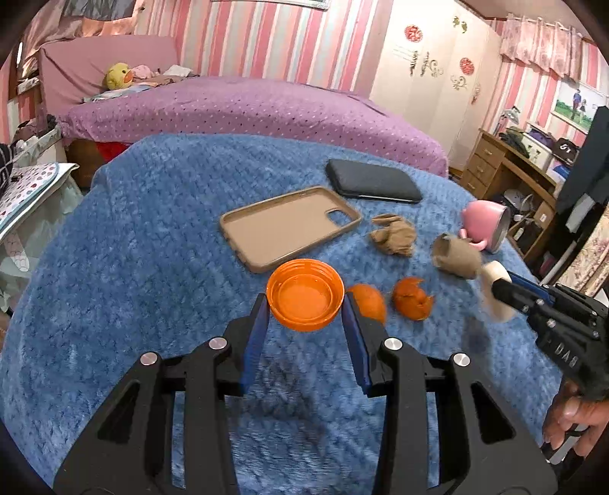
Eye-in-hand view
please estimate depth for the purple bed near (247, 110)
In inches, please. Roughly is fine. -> Roughly 31 inches
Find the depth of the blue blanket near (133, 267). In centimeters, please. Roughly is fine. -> Roughly 16 centimeters
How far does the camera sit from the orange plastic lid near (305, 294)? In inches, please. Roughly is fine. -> Roughly 5 inches
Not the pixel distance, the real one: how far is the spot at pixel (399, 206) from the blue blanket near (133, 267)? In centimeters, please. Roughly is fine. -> Roughly 33 centimeters
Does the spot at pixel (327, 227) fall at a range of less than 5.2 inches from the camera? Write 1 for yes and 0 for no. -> 0
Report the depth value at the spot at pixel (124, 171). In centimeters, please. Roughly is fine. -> Roughly 24 centimeters
